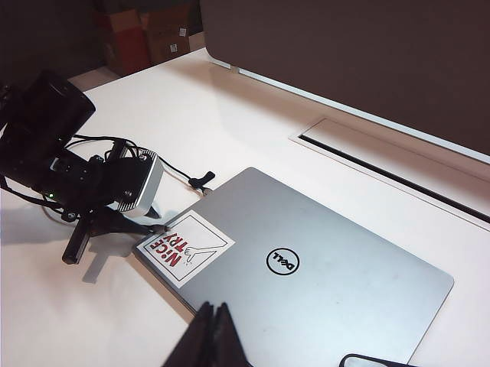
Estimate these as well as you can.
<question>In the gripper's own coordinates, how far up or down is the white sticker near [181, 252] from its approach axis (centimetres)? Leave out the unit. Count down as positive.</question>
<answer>22.4</answer>
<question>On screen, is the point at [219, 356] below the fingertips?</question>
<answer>yes</answer>
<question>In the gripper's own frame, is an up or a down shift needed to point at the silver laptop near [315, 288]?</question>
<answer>down</answer>
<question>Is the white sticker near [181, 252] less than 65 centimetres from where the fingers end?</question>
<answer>yes</answer>
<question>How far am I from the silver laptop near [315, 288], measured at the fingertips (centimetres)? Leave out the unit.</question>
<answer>32.3</answer>
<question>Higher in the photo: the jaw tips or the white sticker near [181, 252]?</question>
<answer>the white sticker near [181, 252]</answer>
